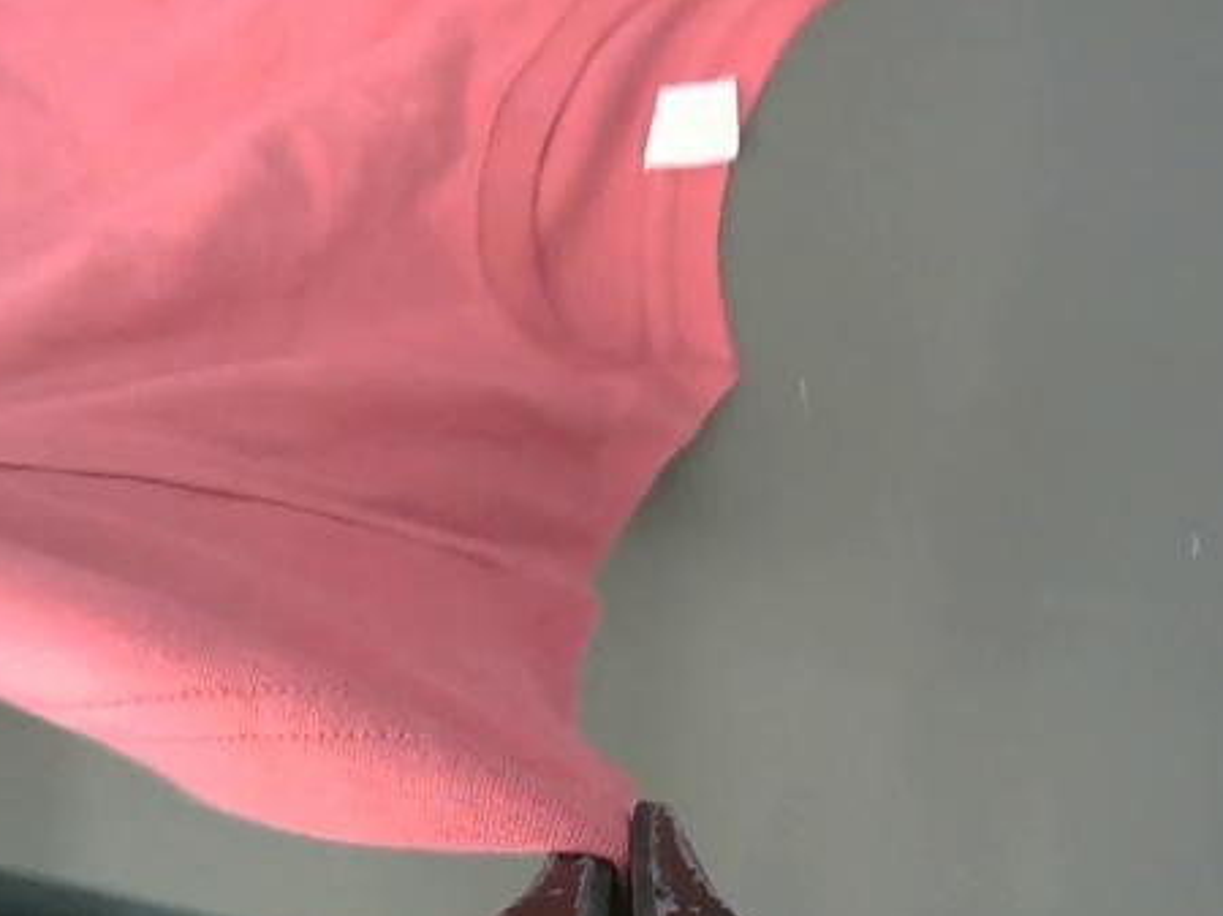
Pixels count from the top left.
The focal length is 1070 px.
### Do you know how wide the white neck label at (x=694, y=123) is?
3.0 centimetres.

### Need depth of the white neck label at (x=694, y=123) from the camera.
36.4 centimetres.

